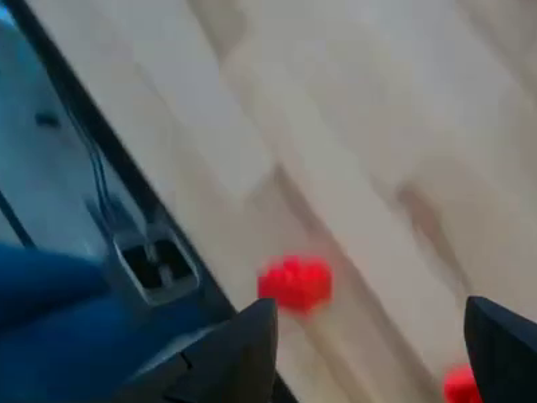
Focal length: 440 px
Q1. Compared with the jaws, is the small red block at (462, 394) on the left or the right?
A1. Right.

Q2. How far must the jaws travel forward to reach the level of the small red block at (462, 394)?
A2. Approximately 8.4 centimeters.

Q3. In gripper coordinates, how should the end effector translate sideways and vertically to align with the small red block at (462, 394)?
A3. Right by 5.4 centimeters, down by 9.5 centimeters.

